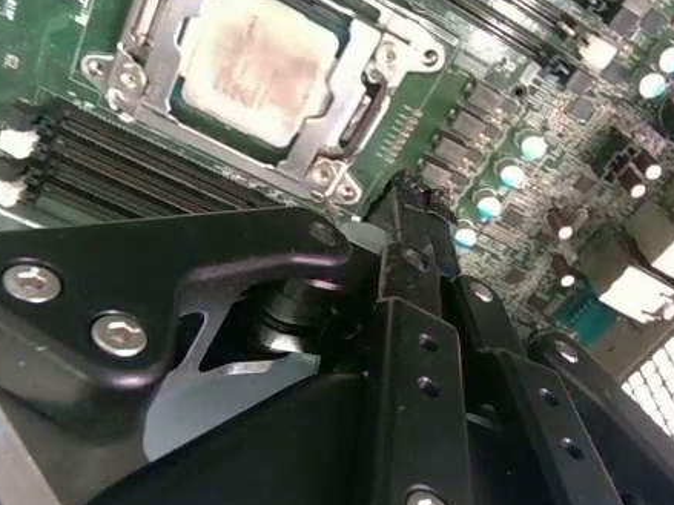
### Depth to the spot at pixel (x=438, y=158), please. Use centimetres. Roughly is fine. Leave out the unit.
21

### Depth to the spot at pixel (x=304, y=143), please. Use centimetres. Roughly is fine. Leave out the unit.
21

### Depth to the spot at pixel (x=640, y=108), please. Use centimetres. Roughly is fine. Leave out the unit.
20

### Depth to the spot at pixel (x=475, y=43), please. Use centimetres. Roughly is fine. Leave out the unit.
19

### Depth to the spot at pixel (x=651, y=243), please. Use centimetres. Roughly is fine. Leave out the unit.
20

